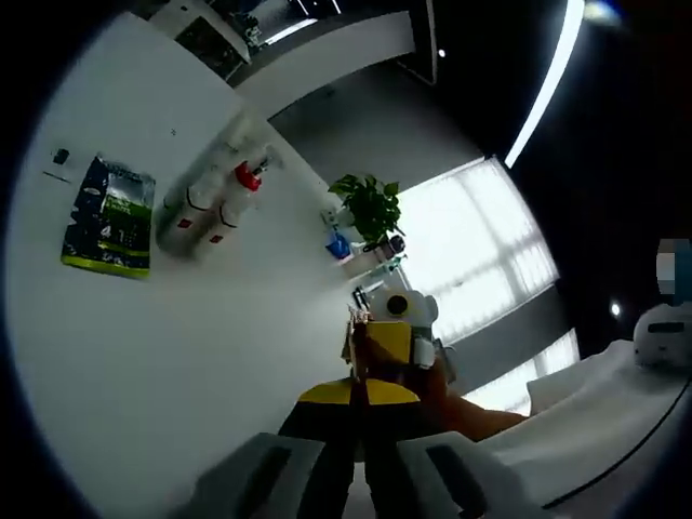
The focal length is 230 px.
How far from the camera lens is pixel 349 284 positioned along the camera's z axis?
0.897 metres

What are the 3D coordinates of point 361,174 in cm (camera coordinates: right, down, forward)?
(6.5, -115.7, 248.3)

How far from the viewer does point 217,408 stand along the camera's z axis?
0.599ft

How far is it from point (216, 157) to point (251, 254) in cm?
22.9

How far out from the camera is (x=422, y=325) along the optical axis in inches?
8.92

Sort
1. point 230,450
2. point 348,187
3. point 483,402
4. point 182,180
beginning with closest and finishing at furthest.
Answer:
point 230,450 < point 182,180 < point 348,187 < point 483,402

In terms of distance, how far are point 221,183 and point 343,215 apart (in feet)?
2.725

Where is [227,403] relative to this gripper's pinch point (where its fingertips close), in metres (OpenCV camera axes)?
(-0.142, 0.096, 0.074)

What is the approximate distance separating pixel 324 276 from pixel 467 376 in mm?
2294

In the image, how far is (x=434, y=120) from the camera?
90.88 inches

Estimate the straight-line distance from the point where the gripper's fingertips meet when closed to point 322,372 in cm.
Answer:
33.4

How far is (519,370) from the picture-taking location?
2012mm

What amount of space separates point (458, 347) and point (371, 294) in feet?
5.424

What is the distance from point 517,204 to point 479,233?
658 mm

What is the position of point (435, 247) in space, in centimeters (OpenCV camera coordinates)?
(83.7, -28.7, 230.9)

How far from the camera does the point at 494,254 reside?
215.2 cm

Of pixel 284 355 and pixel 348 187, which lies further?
pixel 348 187

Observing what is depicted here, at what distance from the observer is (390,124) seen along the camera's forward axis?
2.422m

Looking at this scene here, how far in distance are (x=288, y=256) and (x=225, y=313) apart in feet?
0.891

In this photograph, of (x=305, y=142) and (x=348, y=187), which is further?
(x=305, y=142)

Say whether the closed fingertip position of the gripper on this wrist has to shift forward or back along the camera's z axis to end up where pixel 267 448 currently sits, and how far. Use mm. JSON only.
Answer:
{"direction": "back", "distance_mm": 73}

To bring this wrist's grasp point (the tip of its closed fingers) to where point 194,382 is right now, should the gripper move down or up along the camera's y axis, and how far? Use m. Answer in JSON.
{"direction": "down", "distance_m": 0.062}

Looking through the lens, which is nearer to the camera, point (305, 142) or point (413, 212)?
point (413, 212)

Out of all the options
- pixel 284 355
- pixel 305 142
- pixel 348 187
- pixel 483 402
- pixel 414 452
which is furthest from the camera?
pixel 305 142

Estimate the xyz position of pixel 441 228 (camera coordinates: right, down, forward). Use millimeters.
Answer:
(917, -488, 2299)

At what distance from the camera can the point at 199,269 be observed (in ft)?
0.833

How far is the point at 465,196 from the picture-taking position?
2.245 m
